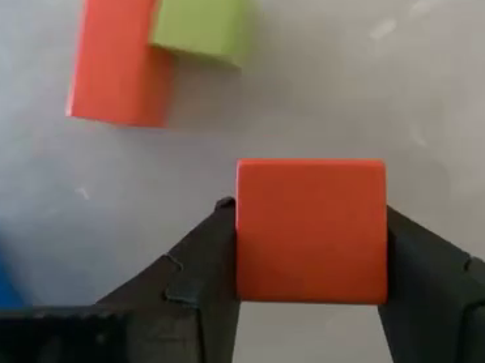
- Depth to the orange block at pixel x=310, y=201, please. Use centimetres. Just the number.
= 8.6
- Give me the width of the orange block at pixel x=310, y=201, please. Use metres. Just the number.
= 0.030
